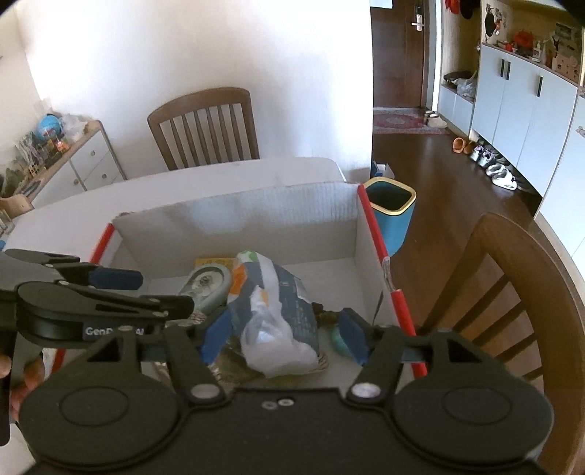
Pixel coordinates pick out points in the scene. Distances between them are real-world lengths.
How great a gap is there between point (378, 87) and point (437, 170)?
49.42 inches

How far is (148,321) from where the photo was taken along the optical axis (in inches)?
5.22

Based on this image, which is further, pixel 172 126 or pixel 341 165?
pixel 341 165

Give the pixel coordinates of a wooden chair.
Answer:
(537,289)

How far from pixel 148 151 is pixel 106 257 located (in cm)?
117.2

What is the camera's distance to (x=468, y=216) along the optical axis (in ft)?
4.521

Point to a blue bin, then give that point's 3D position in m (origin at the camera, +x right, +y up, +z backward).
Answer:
(393, 215), at (0.425, 0.135, -1.030)

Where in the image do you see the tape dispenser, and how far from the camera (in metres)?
(206, 287), 0.262 metres

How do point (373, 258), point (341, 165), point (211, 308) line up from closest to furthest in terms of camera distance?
point (373, 258)
point (211, 308)
point (341, 165)

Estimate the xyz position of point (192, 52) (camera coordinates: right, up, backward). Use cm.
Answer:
(-38.6, 80.7, -85.3)

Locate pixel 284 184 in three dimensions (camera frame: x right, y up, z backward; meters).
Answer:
(-0.004, 0.111, -0.454)

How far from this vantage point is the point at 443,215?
1.411m

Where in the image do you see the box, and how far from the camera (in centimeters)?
(237, 215), 27.7 centimeters

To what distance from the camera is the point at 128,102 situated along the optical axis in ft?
3.187

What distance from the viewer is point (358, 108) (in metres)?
1.076

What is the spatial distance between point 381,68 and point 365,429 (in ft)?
9.744

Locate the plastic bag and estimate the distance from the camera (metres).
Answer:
(278, 318), 0.188 metres

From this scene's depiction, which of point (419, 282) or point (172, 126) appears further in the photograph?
point (419, 282)

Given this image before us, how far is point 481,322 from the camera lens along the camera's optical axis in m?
0.904

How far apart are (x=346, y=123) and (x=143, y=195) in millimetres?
974

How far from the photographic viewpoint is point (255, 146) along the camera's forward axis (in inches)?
43.56

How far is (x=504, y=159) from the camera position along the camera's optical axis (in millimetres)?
1514
